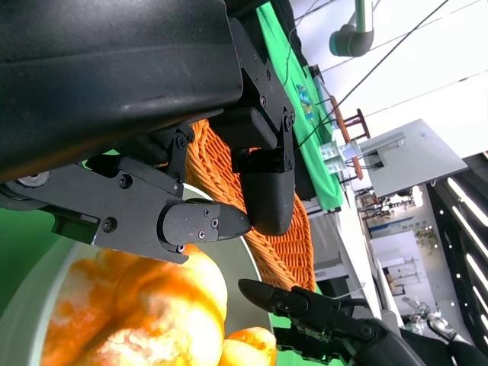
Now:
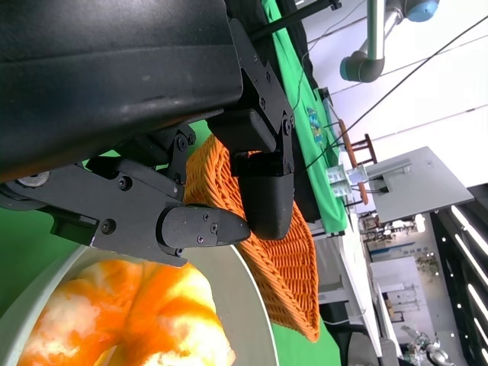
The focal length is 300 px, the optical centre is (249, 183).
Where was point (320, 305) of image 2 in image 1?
[319, 280]
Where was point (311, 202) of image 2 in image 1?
[305, 180]
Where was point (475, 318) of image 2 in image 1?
[474, 286]
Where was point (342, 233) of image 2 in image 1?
[339, 209]
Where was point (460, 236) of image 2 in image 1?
[458, 208]
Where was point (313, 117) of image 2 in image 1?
[304, 94]
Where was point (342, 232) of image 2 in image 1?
[338, 208]
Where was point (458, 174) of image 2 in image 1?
[451, 144]
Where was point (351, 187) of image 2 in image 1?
[346, 164]
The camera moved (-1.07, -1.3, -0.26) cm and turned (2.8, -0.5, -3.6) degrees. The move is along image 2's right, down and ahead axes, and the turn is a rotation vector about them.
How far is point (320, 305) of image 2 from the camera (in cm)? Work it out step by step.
In image 1: (319, 280)
Lens distortion: small
Without the rotation = (319, 280) rotated by (-2.8, 0.5, 3.6) degrees = (316, 301)
Parallax in x = 316 − 320 = -4 px, too small to triangulate
Depth by eye ≈ 132.8 cm
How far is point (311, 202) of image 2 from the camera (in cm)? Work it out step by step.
In image 1: (305, 180)
Lens distortion: small
Without the rotation = (305, 180) rotated by (-2.8, 0.5, 3.6) degrees = (307, 198)
Parallax in x = 307 − 311 = -4 px, too small to triangulate
Depth by eye ≈ 97.9 cm
